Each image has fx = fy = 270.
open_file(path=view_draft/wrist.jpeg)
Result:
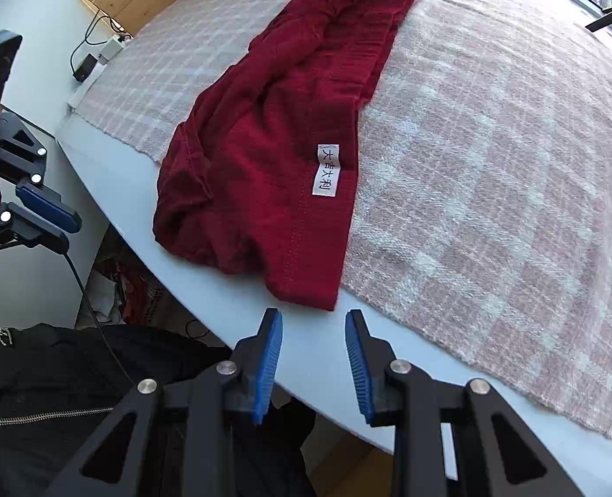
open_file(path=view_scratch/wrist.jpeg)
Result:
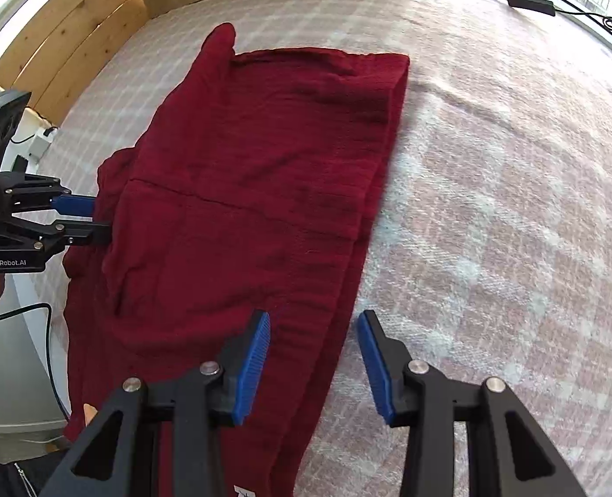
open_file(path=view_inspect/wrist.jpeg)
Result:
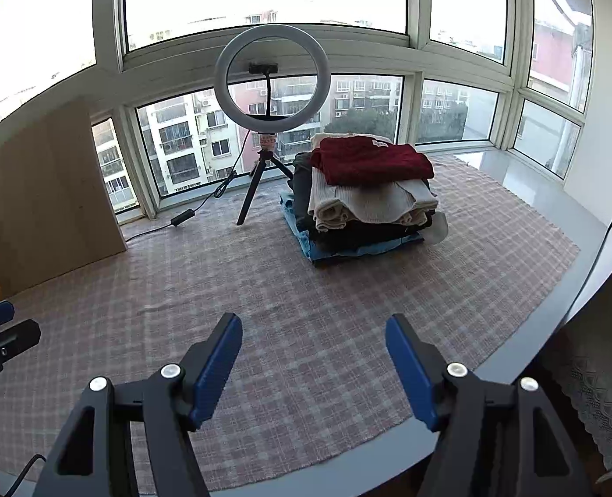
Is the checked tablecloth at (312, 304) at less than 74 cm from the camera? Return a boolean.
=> True
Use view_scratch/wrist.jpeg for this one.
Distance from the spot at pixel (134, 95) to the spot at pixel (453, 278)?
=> 37.1 cm.
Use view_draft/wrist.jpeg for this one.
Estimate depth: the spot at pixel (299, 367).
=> 13.7 cm.
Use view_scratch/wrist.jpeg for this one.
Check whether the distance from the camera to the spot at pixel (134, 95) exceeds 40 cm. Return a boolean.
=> False
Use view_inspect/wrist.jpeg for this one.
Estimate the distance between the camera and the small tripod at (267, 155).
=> 59.8 cm.
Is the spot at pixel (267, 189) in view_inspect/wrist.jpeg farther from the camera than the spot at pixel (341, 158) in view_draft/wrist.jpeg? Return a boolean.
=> True
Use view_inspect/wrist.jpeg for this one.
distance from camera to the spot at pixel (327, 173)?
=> 43.4 cm.
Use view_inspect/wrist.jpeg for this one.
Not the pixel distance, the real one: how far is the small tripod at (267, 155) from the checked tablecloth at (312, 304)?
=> 35.8 cm.
